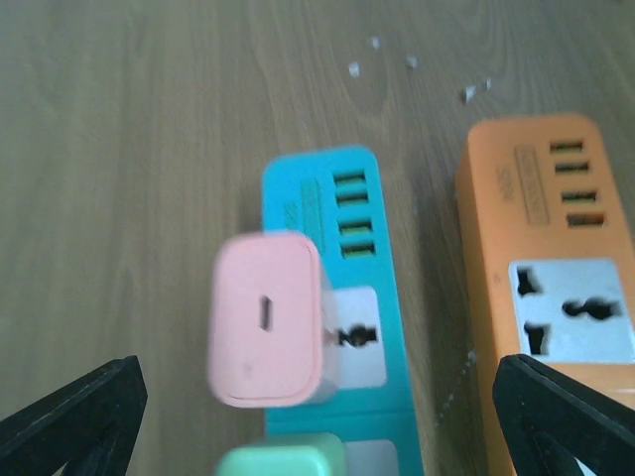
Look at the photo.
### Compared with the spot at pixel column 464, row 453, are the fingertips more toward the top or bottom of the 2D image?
Top

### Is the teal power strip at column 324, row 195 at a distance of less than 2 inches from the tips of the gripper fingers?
No

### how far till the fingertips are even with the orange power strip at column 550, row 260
2 inches

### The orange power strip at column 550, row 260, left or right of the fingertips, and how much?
3 inches right

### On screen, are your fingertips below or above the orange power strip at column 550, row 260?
Below

